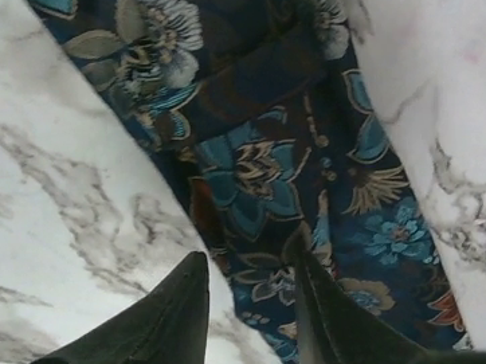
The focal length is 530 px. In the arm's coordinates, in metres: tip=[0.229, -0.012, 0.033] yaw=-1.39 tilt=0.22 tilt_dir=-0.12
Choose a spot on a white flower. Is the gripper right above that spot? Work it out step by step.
White flower: at (317, 2)
Going straight down, the gripper lands at: (250, 250)
Offset right in the image ≈ 0.018 m
Offset up in the image ≈ 0.068 m
Image right, in the arm's axes = (cos(yaw), sin(yaw)) = (cos(-1.39), sin(-1.39)) = (0.180, -0.984)
Image up, in the arm's axes = (-sin(yaw), cos(yaw)) = (0.984, 0.180)
Move = offset right × image right + offset up × image up = 0.018 × (0.180, -0.984) + 0.068 × (0.984, 0.180) = (0.070, -0.005) m
Goal = tip + move = (0.229, -0.012) + (0.070, -0.005) = (0.299, -0.017) m
Distance to move = √(0.070² + (-0.005)²) = 0.070 m
Lined up (within 0.02 m)? 0.070 ≥ 0.02, so no
